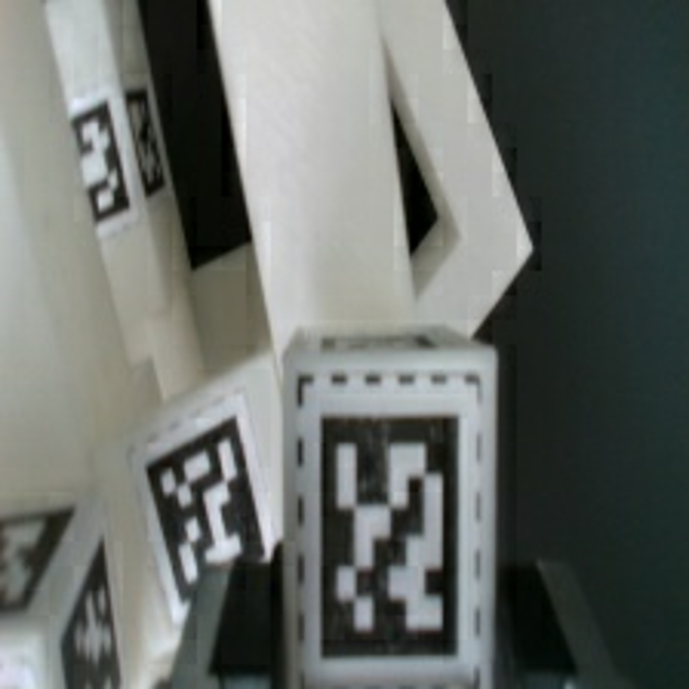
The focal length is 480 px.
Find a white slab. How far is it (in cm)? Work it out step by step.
Pixel: (306, 81)
Opposite edges: (245, 180), (390, 153)
Size in the image = sqrt((390 - 245)**2 + (180 - 153)**2) = 147 px
True size ~ 3.0 cm
Distance from the camera = focal length * true size / size in the image = 480 * 3.0 / 147 = 9.8 cm
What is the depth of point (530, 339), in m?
0.21
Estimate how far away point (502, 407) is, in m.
0.22
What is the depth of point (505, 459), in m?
0.22
